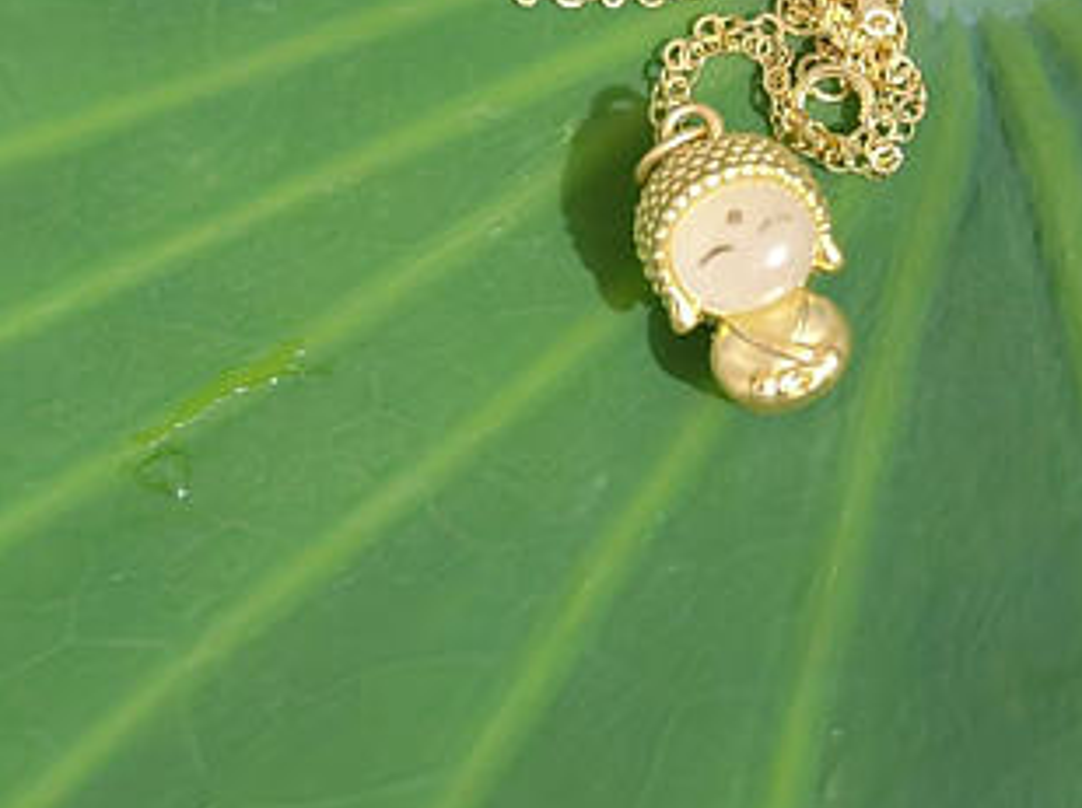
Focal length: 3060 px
**Question:** How broad is the pendant figure?
**Answer:** 11 mm.

**Question:** Depth of the gold jewelry from the viewer?
**Answer:** 199 mm.

**Question:** Please estimate the real-world length of the pendant figure, taking its longest visible dimension.
**Answer:** 19 mm.

